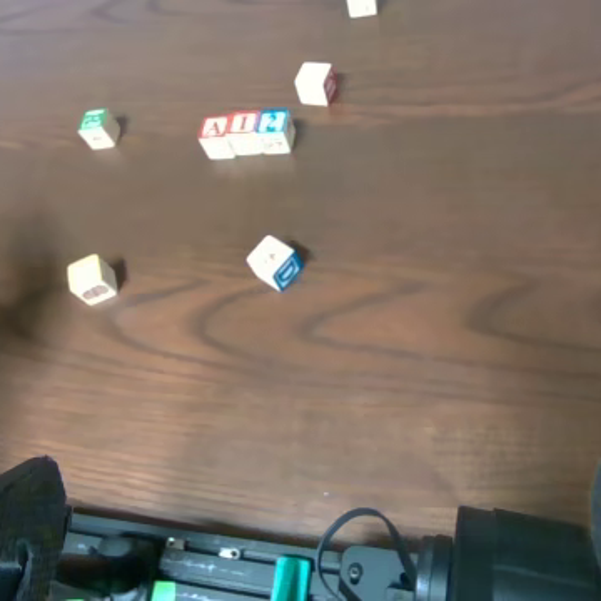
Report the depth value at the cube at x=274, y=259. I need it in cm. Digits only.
45.3
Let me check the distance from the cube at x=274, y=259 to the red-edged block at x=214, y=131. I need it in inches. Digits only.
6.8
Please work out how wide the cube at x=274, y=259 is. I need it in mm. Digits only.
41
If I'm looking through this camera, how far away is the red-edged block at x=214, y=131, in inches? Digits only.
21.3
